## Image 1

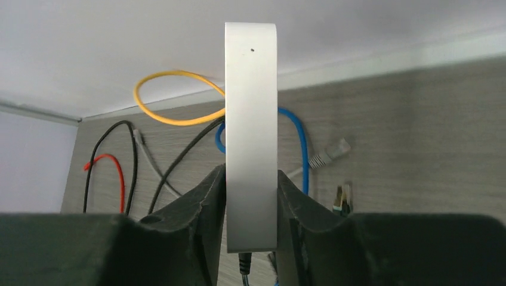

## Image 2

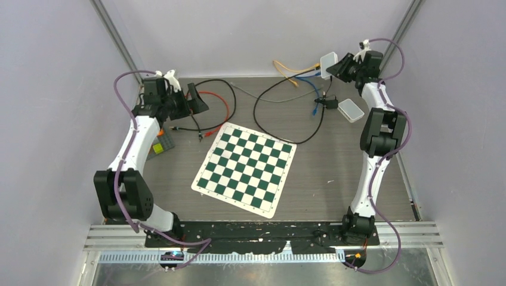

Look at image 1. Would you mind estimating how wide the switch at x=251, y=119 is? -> 2.3 centimetres
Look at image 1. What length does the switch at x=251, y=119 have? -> 10.2 centimetres
